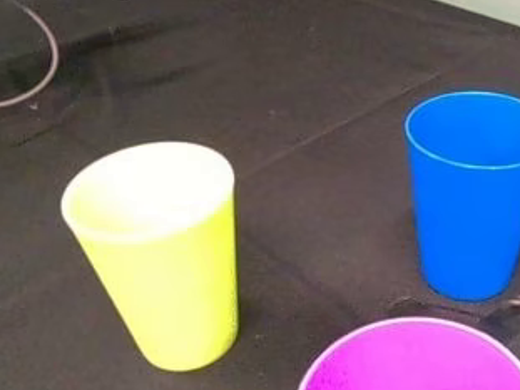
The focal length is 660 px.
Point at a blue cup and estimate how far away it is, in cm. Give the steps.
Position in the image: (479, 144)
Opposite edges: (477, 93), (499, 289)
Size in the image = √((499 - 477)² + (289 - 93)²) = 197 px
Actual size ≈ 9.2 cm
Depth = focal length × actual size / size in the image = 660 × 9.2 / 197 = 30.8 cm
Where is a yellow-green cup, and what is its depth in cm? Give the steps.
Position in the image: (149, 211)
Opposite edges: (145, 145), (152, 362)
Size in the image = √((152 - 145)² + (362 - 145)²) = 217 px
Actual size ≈ 9.2 cm
Depth = focal length × actual size / size in the image = 660 × 9.2 / 217 = 28.0 cm
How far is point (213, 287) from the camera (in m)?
0.26
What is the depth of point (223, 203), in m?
0.24
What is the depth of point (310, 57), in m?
0.53
